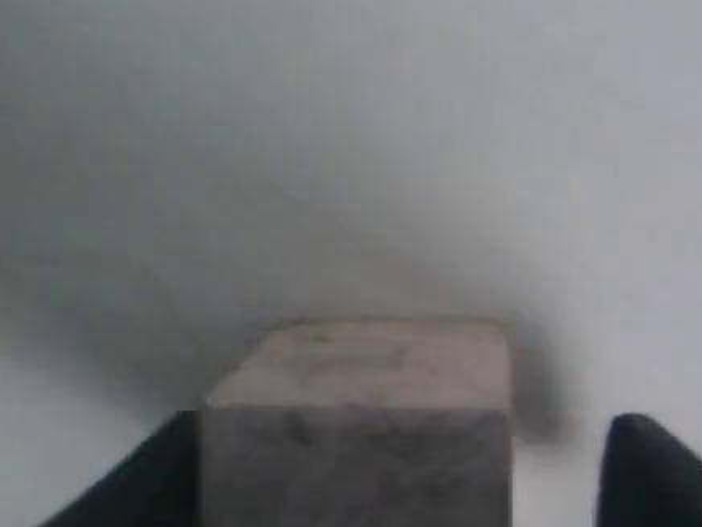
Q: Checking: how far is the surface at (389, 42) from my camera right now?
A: That's 0.134 metres.
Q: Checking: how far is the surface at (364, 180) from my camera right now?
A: That's 0.139 metres.
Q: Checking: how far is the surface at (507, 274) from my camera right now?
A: That's 0.139 metres.
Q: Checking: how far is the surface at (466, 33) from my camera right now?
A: That's 0.132 metres.
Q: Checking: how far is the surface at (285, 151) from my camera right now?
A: That's 0.140 metres.
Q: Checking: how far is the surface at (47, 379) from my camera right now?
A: That's 0.156 metres.
